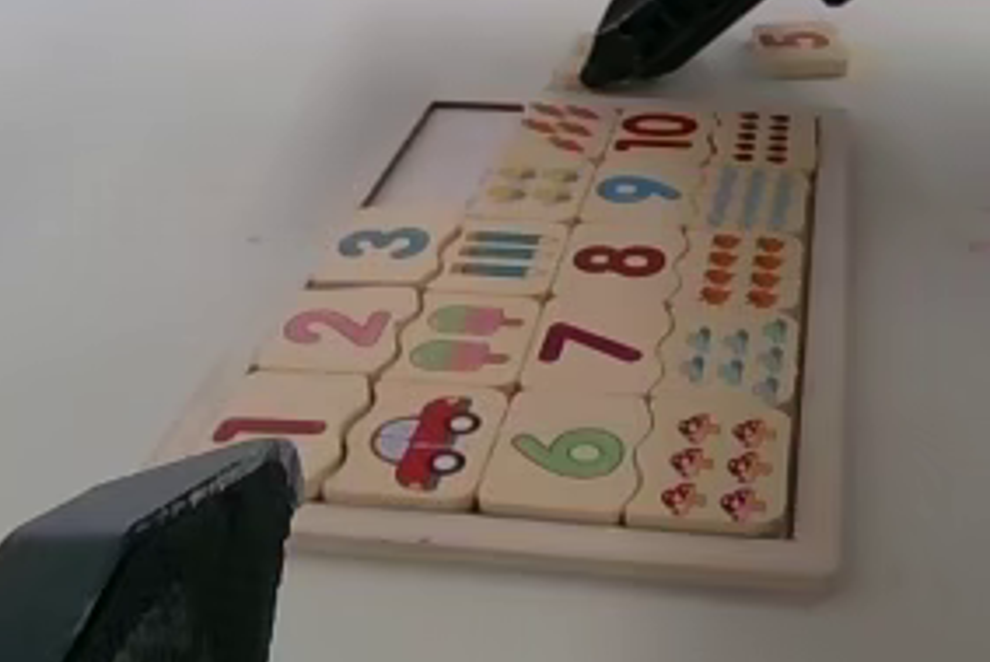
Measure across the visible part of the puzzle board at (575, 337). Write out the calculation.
Real span ~ 12.4 cm
Edge pixels: (271, 321), (844, 352)
Apparent span = sqrt((844 - 271)**2 + (352 - 321)**2) = 574 px
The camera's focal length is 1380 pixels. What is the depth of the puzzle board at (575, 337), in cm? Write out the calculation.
Distance from the camera = focal length * real span / apparent span = 1380 * 12.4 / 574 = 29.8 cm
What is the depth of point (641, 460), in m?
0.257
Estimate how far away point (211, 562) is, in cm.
8.2
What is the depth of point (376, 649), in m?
0.223
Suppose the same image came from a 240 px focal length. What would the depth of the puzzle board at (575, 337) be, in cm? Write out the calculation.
Distance from the camera = focal length * real span / apparent span = 240 * 12.4 / 574 = 5.2 cm
